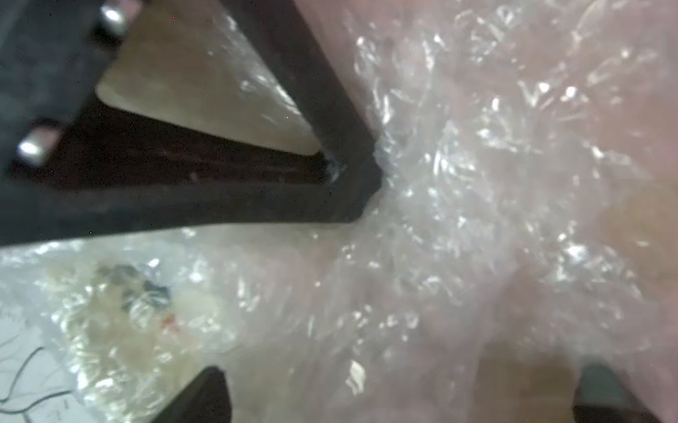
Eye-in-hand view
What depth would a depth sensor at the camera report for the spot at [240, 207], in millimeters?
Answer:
Its depth is about 88 millimetres.
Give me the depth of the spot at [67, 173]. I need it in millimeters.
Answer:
Estimated at 71 millimetres.
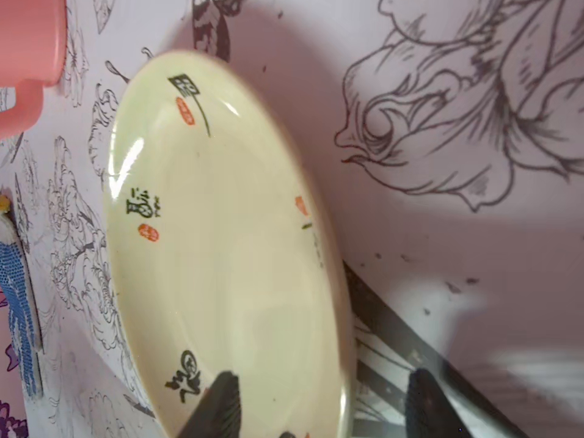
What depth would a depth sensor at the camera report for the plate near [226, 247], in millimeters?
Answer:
Its depth is about 158 millimetres.
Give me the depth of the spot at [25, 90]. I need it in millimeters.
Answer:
Estimated at 277 millimetres.
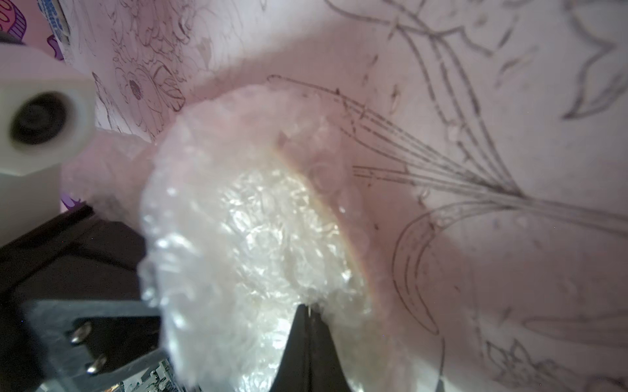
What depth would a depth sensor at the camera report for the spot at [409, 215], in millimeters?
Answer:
Its depth is about 66 millimetres.
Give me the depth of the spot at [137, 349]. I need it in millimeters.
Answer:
Estimated at 106 millimetres.
